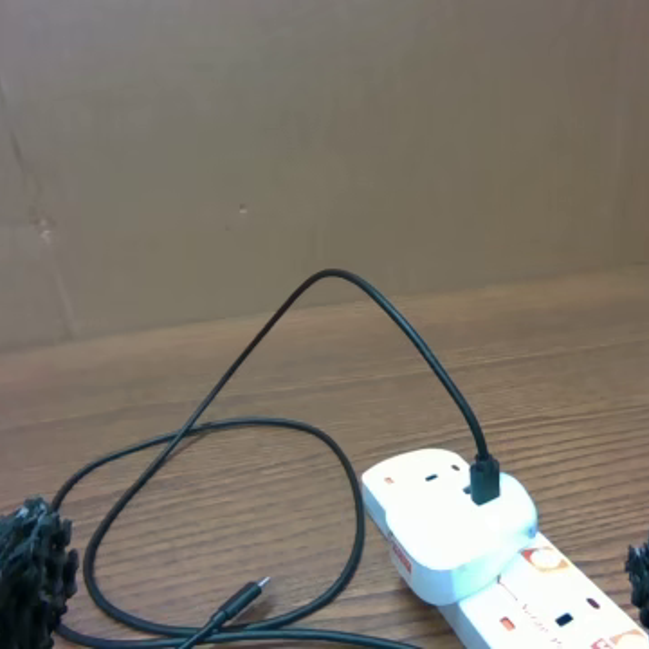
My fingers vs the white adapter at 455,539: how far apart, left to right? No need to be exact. 40 mm to the right
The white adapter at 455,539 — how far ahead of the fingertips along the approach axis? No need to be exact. 127 mm
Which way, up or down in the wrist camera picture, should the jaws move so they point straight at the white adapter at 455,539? down
